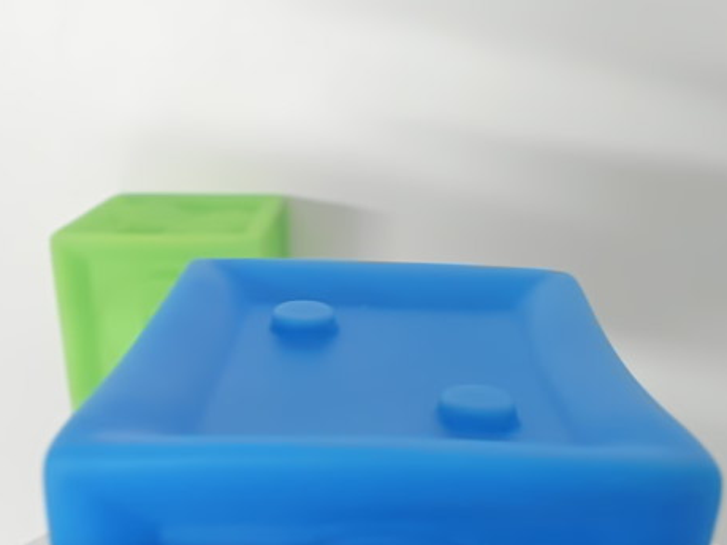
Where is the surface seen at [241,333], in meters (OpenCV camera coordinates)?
(-0.014, 0.007, 0.092)

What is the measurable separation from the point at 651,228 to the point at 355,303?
0.18m

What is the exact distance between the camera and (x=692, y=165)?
0.821 feet

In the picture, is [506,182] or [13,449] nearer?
[506,182]

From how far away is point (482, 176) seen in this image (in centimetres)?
25.4

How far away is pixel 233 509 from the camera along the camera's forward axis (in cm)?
6.9

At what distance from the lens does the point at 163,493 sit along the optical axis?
0.227 ft

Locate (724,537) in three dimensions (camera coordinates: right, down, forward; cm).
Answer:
(13.1, 9.6, 28.9)

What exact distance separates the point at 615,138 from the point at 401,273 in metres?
0.17

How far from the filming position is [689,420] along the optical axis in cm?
27.6

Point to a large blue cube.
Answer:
(384, 438)

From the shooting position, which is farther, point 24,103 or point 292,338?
point 24,103

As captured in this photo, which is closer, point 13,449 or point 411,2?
point 411,2

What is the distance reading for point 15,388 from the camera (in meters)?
0.28

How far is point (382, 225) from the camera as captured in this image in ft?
0.85

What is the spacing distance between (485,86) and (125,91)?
0.11 metres

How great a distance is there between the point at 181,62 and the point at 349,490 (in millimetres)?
205

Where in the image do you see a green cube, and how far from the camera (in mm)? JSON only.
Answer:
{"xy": [144, 289], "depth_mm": 215}

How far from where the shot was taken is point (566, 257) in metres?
0.26
